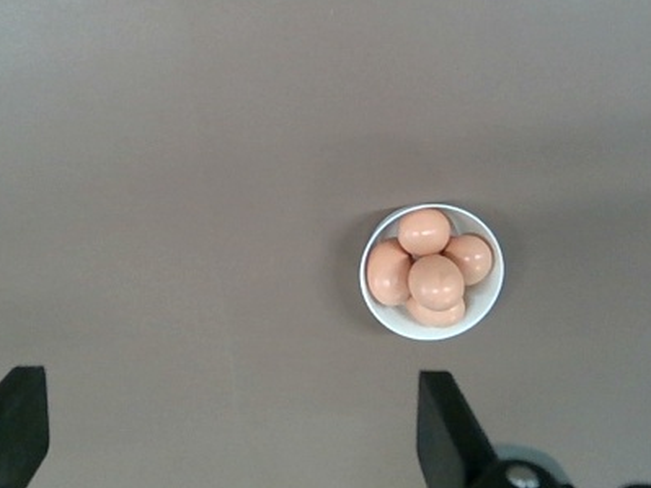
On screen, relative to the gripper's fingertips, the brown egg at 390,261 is higher.
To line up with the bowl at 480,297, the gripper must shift right.
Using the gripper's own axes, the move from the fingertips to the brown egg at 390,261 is 107 mm to the right, 71 mm down and 354 mm forward.
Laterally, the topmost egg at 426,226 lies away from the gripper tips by 133 mm to the right.
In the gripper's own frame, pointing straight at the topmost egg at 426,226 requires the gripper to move down.
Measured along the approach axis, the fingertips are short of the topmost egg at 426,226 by 345 mm.
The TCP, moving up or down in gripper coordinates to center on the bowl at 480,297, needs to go 103 mm down.
